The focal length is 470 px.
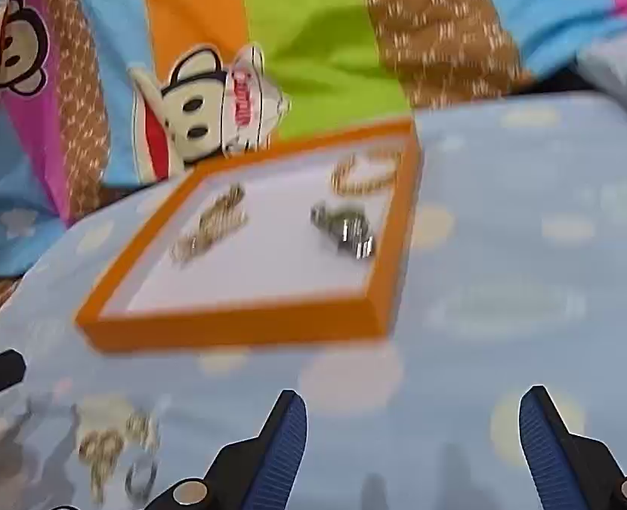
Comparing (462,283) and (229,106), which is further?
(229,106)

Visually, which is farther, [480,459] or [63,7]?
[63,7]

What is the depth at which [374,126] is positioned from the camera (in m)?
0.37

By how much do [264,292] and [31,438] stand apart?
0.636ft

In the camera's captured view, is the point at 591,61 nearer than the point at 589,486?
No

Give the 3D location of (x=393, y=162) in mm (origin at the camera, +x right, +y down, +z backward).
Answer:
(61, -73, -358)

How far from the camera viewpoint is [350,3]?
0.49 metres

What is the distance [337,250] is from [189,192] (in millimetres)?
187

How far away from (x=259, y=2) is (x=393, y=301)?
46.6 centimetres

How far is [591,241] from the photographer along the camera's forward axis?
215 mm

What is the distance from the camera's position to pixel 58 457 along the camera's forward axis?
0.23 metres

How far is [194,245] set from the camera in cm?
35.6

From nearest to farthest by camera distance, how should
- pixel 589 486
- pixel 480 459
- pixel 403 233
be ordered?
pixel 589 486, pixel 480 459, pixel 403 233

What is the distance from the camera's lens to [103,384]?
0.27m

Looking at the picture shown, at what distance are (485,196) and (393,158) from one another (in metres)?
0.10

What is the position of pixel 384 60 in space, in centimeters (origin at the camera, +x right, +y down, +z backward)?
(7.2, -22.3, -49.9)

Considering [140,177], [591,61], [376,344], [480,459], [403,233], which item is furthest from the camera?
[140,177]

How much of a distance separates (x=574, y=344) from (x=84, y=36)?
2.390 feet

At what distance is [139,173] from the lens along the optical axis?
1.947 feet

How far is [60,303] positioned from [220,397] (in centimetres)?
25.3

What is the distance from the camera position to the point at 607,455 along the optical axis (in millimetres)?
72

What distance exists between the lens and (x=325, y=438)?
0.18 m

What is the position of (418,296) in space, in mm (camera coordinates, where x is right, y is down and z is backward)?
(53, 21, -231)
